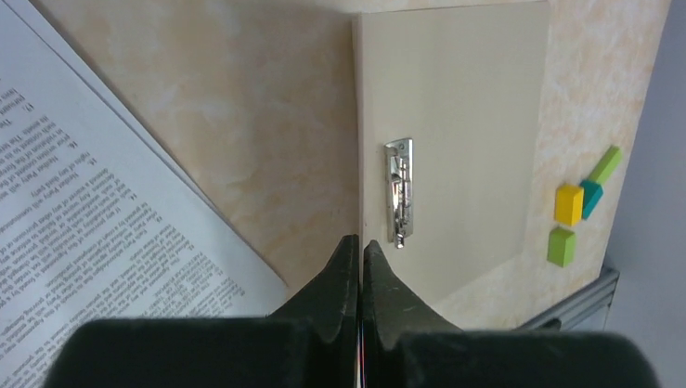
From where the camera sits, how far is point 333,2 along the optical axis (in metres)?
0.283

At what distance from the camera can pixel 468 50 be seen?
368mm

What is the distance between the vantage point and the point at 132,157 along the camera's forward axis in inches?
9.52

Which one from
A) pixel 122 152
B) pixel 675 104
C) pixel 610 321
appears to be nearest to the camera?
pixel 122 152

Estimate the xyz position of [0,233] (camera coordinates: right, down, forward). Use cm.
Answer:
(-18.2, 2.1, 21.9)

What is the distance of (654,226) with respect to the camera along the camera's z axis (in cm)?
70.0

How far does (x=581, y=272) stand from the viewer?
0.670 meters

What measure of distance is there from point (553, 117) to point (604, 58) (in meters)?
0.120

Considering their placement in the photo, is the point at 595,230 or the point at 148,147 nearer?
the point at 148,147

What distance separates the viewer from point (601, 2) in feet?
1.528

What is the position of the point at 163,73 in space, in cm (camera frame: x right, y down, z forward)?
(-10.5, -7.1, 23.9)

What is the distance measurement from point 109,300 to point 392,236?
9.17 inches

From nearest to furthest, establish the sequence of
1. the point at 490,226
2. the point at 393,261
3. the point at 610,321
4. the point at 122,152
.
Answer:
the point at 122,152 < the point at 393,261 < the point at 490,226 < the point at 610,321

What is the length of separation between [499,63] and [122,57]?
33.3 cm

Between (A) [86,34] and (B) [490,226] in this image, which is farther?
(B) [490,226]

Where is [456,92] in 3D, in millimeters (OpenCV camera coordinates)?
(107, -96, 376)

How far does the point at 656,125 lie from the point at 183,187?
0.768 metres

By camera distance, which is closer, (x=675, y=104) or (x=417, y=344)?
(x=417, y=344)

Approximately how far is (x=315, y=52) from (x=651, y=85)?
2.192 ft

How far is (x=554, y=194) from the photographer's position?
0.537 metres

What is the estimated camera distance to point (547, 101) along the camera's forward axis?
1.520 ft

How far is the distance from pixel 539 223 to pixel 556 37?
0.240 m

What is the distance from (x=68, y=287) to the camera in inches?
9.59
